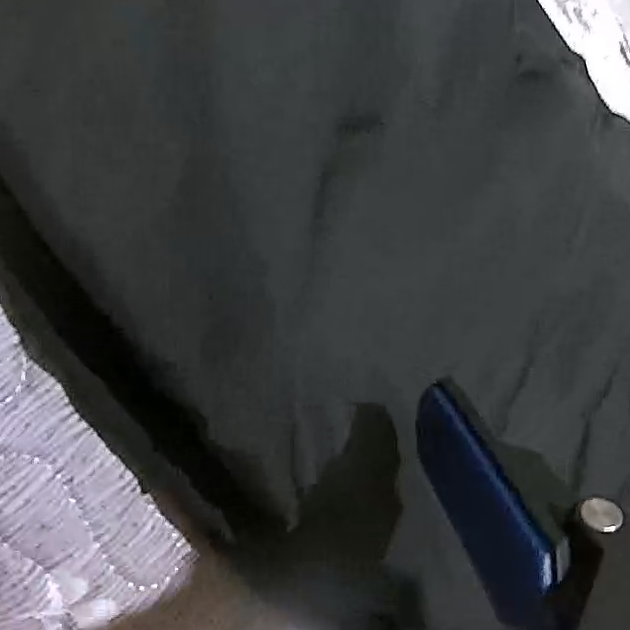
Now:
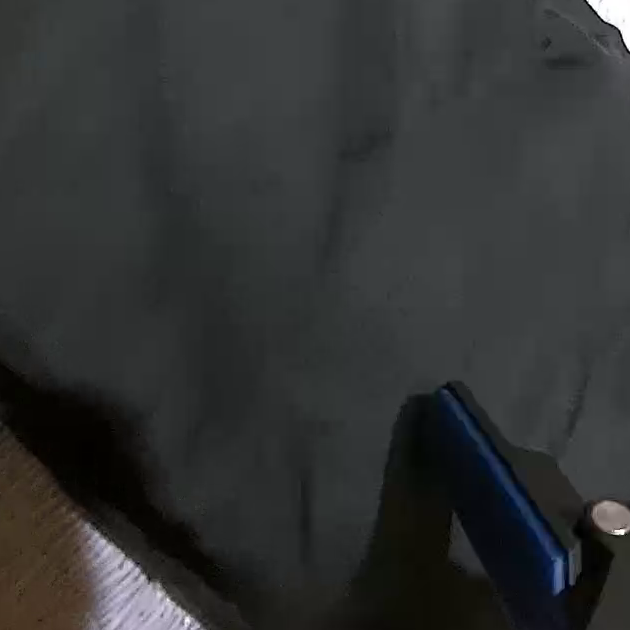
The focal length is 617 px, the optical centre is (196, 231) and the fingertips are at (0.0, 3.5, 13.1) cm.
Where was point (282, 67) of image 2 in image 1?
[294, 51]
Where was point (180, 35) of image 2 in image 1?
[209, 12]
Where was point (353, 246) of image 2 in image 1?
[343, 210]
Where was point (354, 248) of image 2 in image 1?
[343, 211]
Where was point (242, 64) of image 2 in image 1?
[261, 44]
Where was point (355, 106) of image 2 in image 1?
[353, 92]
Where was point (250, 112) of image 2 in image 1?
[264, 85]
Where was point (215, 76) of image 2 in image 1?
[237, 51]
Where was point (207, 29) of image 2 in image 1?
[233, 10]
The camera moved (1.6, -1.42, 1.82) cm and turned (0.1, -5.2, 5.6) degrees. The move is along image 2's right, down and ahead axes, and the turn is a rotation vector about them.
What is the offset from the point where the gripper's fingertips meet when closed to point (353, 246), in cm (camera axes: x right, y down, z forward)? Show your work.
Same point in image 1: (343, 210)
Lens distortion: small
With the camera's turn undone = (343, 210) rotated by (-0.1, 5.2, -5.6) degrees = (401, 193)
Parallax in y = 193 - 246 = -53 px
Pixels from centre = 193 - 231 = -38 px
Depth = (focal length * move down - pixels from centre * move ahead) / parallax = (617 * (-1.42) - (-38) * 1.82) / (-53) = (-876.14 - (-69.16)) / (-53) = -806.98 / (-53) = 15.2 cm
Right of the camera = (x - centre x) * depth / focal length = (353 - 196) * 15.2 / 617 = 3.9 cm
Down from the camera = (y - centre y) * depth / focal length = (246 - 231) * 15.2 / 617 = 0.4 cm
Offset = (right, down, depth) - fingertips = (3.9, 0.4, 15.2) - (0.0, 3.5, 13.1) = (3.9, -3.1, 2.1) cm
If I closed now, would that point be between the fingertips? no
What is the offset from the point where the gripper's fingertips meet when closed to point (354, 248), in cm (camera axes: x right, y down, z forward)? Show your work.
Same point in image 1: (343, 211)
Lens distortion: small
With the camera's turn undone = (343, 211) rotated by (-0.1, 5.2, -5.6) degrees = (401, 194)
Parallax in y = 194 - 248 = -54 px
Pixels from centre = 194 - 231 = -37 px
Depth = (focal length * move down - pixels from centre * move ahead) / parallax = (617 * (-1.42) - (-37) * 1.82) / (-54) = (-876.14 - (-67.34)) / (-54) = -808.8 / (-54) = 15.0 cm
Right of the camera = (x - centre x) * depth / focal length = (354 - 196) * 15.0 / 617 = 3.8 cm
Down from the camera = (y - centre y) * depth / focal length = (248 - 231) * 15.0 / 617 = 0.4 cm
Offset = (right, down, depth) - fingertips = (3.8, 0.4, 15.0) - (0.0, 3.5, 13.1) = (3.8, -3.1, 1.9) cm
If I closed now, would that point be between the fingertips? no
